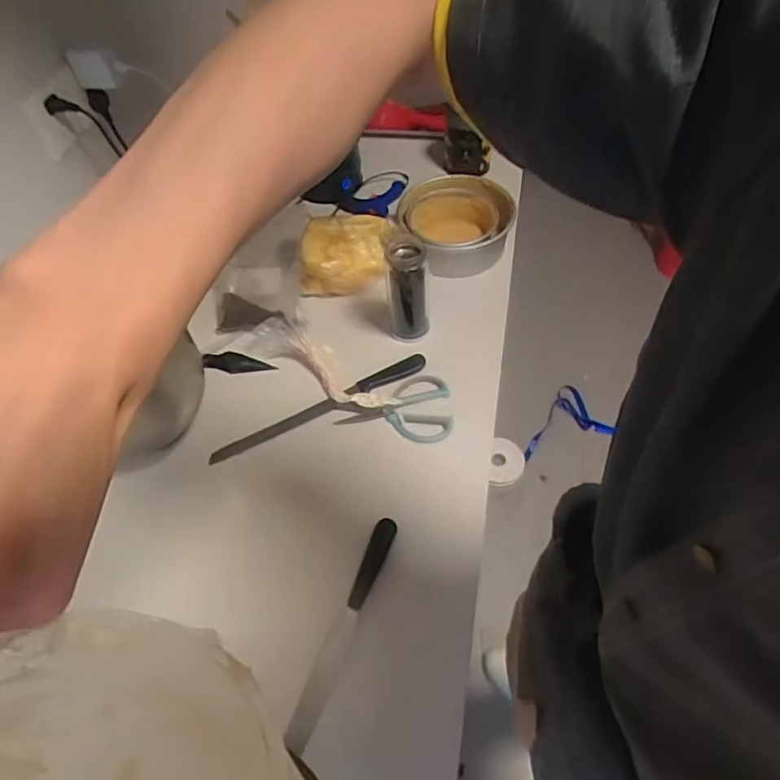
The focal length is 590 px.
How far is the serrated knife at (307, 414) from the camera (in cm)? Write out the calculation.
Opposite edges: (210, 457), (425, 360)
Physical size across the line of sight ≈ 37.2 cm
Size in the image = √((425 − 210)² + (457 − 360)²) = 236 px
Depth = focal length × physical size ÷ size in the image = 590 × 37.2 ÷ 236 = 93.0 cm
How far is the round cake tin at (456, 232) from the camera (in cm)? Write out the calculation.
Opposite edges: (396, 216), (516, 216)
Physical size across the line of sight ≈ 22.8 cm
Size in the image = 516 − 396 = 120 px
Depth = focal length × physical size ÷ size in the image = 590 × 22.8 ÷ 120 = 112.1 cm
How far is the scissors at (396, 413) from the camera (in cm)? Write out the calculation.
Opposite edges: (351, 416), (452, 416)
Physical size across the line of sight ≈ 16.1 cm
Size in the image = 452 − 351 = 101 px
Depth = focal length × physical size ÷ size in the image = 590 × 16.1 ÷ 101 = 94.0 cm
